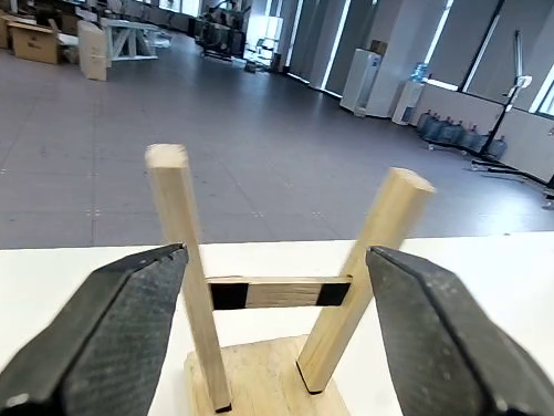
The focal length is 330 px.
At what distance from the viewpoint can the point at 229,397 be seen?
0.231 m

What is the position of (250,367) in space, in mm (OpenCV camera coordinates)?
(-23, 135, 272)

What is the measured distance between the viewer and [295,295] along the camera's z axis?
0.191 m

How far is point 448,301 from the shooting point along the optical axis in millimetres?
61

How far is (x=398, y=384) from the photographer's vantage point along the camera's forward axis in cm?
7.3

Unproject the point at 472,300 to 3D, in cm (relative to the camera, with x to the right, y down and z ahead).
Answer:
(3.8, 1.8, 6.2)

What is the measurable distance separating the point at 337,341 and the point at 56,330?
0.644 feet

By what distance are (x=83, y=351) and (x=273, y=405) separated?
0.235 metres

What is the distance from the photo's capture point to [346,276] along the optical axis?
20.1 cm

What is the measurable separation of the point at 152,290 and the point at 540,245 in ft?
3.198

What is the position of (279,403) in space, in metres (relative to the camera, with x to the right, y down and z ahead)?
(0.002, 0.153, 0.249)

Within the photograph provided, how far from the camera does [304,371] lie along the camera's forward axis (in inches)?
10.31

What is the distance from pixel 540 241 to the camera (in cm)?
80.2

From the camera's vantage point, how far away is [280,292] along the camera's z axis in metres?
0.187

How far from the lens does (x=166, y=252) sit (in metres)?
0.089
